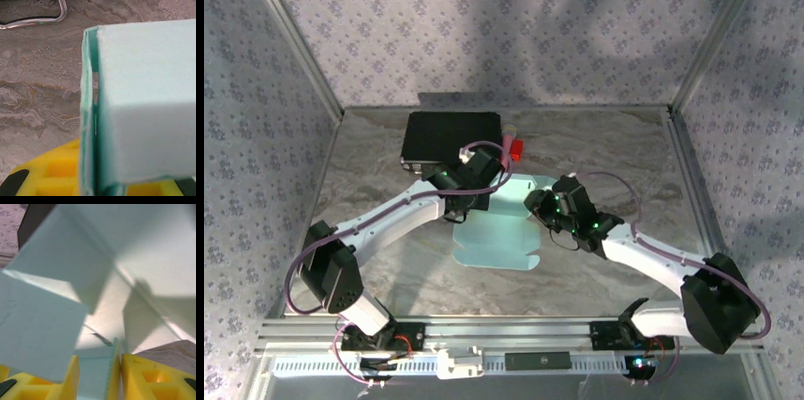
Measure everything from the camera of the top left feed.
For alignment with the metal handle at x=27, y=22, is a left correction of the hand required?
yes
The metal handle at x=27, y=22: still ahead of the fingertips after they advance 10 centimeters in the direction they face?
yes
For the hand to aim right at the metal handle at x=27, y=22, up or down according to its camera? Tell me briefly.
Looks like up.
